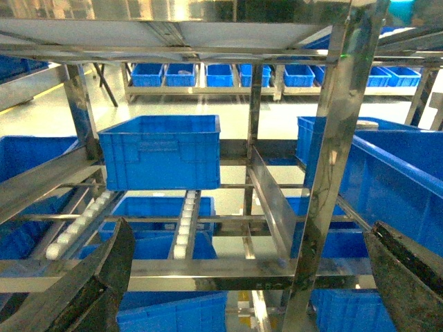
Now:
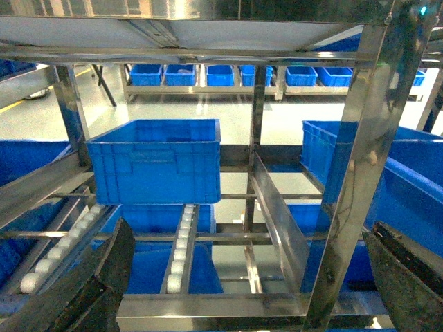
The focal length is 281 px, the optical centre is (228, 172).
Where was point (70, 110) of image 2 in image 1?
[79, 107]
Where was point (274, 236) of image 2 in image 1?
[269, 218]
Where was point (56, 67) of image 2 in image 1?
[67, 66]
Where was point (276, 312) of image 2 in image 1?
[269, 273]
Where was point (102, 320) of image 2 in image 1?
on the gripper
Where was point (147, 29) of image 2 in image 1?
[160, 29]
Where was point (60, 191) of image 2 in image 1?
[70, 182]
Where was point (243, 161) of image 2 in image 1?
[241, 155]
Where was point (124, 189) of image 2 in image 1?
[132, 176]
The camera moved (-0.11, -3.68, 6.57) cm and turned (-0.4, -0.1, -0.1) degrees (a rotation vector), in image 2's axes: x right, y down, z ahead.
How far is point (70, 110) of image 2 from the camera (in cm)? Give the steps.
In image 1: (79, 107)
Lens distortion: small
With the camera's turn undone = (79, 107) rotated by (0.4, 0.1, 0.1) degrees = (79, 105)
Parallax in x = 79 - 70 = 9 px, too small to triangulate
Depth: about 95.5 cm
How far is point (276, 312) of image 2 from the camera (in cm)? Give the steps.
In image 1: (269, 273)
Lens distortion: small
With the camera's turn undone = (269, 273) rotated by (0.4, 0.1, 0.1) degrees = (269, 271)
Parallax in y = 271 - 312 = -41 px
Pixels from centre = 271 - 172 = 99 px
Depth = (focal length * move down - pixels from centre * move ahead) / parallax = (281 * (-3.68) - 99 * 6.57) / (-41) = (-1034.08 - 650.43) / (-41) = -1684.51 / (-41) = 41.1 cm
